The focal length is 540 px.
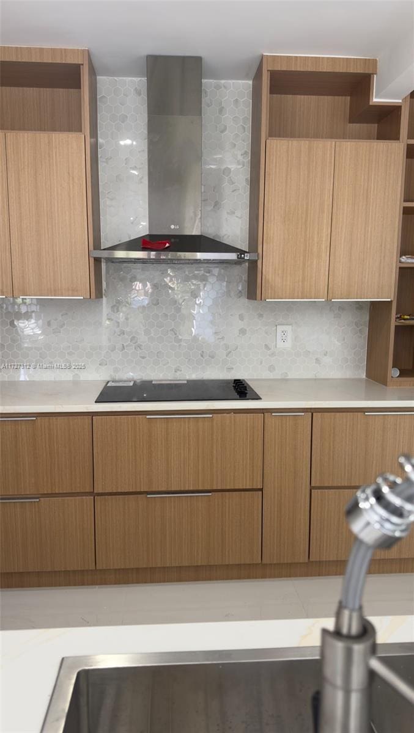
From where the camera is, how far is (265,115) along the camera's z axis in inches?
105

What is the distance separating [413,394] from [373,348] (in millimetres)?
439

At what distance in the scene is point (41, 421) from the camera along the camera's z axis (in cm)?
250

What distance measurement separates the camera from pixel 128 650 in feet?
2.78

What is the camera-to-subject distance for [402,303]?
3.15m

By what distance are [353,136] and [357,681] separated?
9.78ft

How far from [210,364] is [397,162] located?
4.78 feet

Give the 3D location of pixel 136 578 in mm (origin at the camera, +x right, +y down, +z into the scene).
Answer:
(-355, 1063, 2693)

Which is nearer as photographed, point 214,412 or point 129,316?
point 214,412

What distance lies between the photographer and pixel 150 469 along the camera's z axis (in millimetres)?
2576

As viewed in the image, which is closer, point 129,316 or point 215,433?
point 215,433

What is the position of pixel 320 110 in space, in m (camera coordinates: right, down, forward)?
(0.62, -1.41, 2.97)

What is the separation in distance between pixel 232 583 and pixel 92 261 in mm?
1768

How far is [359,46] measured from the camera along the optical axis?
2.55 m

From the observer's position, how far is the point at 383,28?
7.75 feet

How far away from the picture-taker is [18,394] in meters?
2.72

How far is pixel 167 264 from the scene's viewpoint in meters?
3.05

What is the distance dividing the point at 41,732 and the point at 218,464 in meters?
1.93

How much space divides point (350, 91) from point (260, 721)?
3004mm

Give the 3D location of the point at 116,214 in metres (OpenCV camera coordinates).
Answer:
(-0.51, -0.85, 3.01)
